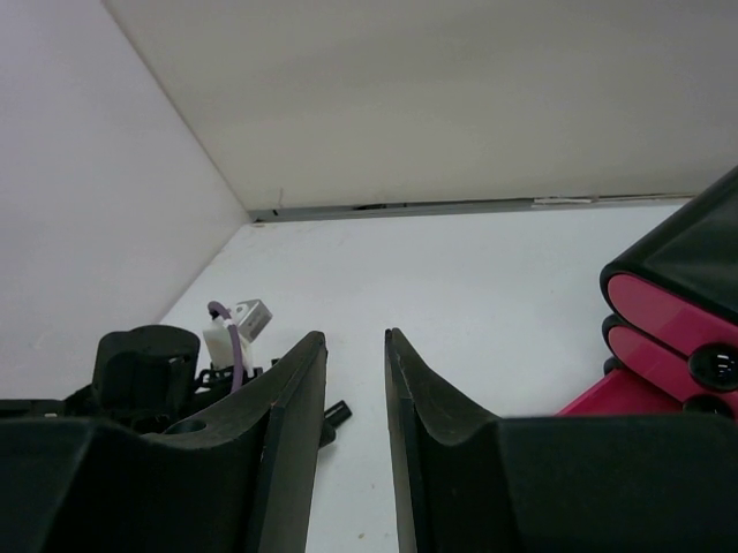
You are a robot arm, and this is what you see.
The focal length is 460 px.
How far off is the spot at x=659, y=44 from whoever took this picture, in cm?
about 50.7 centimetres
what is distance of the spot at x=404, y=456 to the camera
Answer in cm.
about 8.0 centimetres
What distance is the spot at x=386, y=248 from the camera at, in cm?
about 73.4 centimetres
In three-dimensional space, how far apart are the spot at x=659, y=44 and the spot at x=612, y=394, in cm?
about 40.1 centimetres
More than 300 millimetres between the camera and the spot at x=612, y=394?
yep
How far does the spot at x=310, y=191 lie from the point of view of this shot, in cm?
about 88.2 centimetres
